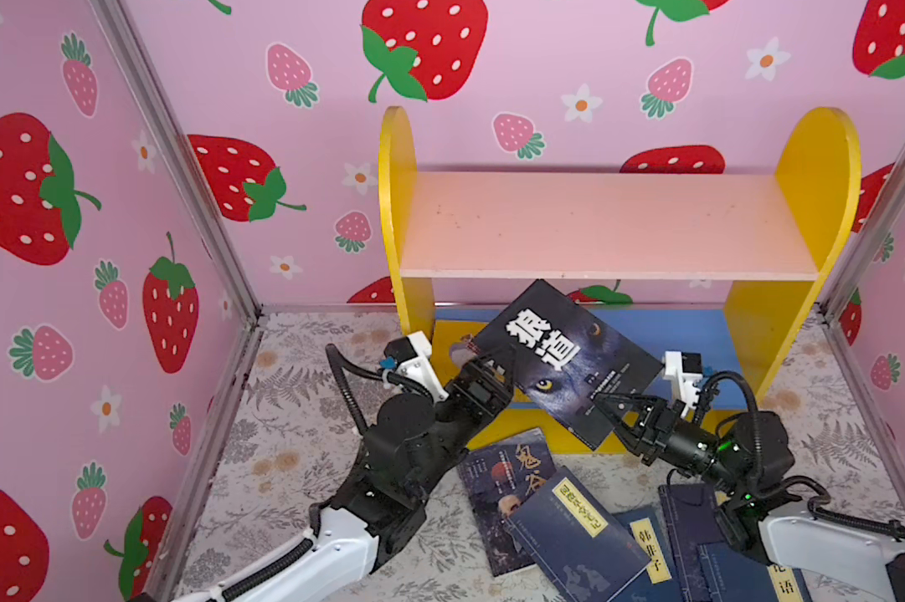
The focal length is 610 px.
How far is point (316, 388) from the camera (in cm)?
112.1
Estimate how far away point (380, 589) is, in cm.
88.3
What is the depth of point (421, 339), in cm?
72.1
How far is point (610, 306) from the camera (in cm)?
128.4
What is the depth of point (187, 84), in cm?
93.8
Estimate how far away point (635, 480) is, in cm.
99.5
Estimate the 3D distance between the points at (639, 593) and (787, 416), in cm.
44.3
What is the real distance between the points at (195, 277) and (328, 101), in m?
0.397
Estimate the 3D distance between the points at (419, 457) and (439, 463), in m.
0.054
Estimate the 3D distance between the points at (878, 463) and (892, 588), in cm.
61.8
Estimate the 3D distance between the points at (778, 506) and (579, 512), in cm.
31.4
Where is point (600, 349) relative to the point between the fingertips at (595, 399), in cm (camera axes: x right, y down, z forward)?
1.0, -6.5, 2.7
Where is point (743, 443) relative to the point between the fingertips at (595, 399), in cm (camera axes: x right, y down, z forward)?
13.9, 4.0, -12.9
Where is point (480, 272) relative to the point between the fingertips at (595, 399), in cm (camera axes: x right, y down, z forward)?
-14.4, -15.1, -5.9
